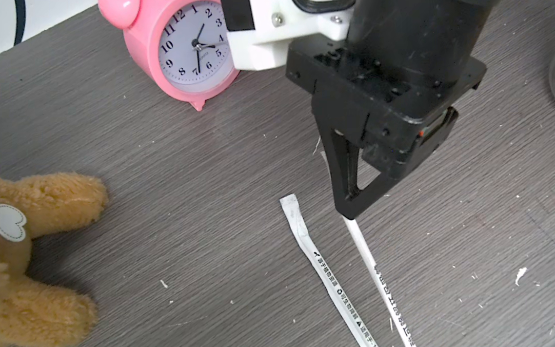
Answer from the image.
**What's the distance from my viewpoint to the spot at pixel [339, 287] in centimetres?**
Approximately 27 centimetres.

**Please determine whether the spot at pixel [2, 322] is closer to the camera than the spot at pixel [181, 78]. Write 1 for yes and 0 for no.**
1

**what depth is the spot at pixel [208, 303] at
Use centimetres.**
Approximately 30 centimetres.

